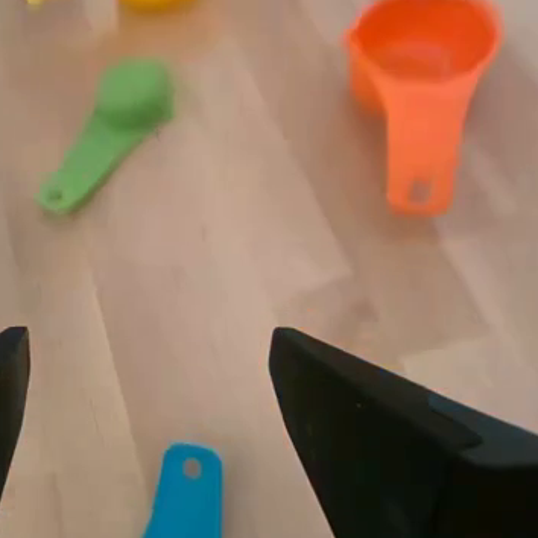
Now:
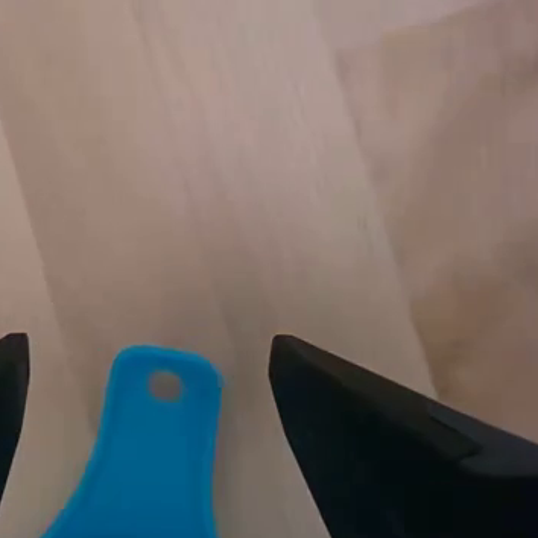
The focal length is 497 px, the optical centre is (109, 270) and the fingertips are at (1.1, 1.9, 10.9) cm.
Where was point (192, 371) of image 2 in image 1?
[206, 458]
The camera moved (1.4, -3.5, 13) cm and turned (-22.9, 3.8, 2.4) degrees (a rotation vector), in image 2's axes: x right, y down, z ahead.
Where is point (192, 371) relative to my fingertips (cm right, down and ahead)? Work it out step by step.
Match in image 1: (206, 458)
Lens distortion: small
With the camera's turn undone = (206, 458) rotated by (22.9, -3.8, -2.4) degrees = (170, 247)
Shift in y = 247 − 371 = -124 px
Pixels from centre = 247 − 270 = -23 px
Depth = (focal length × move down − pixels from centre × move ahead) ÷ shift = (497 × (-3.5) − (-23) × 13) ÷ (-124) = (-1739.5 − (-299)) ÷ (-124) = -1440.5 ÷ (-124) = 11.6 cm
Right of the camera = (x − centre x) × depth ÷ focal length = (192 − 109) × 11.6 ÷ 497 = 1.9 cm
Down from the camera = (y − centre y) × depth ÷ focal length = (371 − 270) × 11.6 ÷ 497 = 2.4 cm
From the fingertips = (right, down, depth) − fingertips = (1.9, 2.4, 11.6) − (1.1, 1.9, 10.9) = (0.8, 0.5, 0.7) cm
Between the fingers? yes
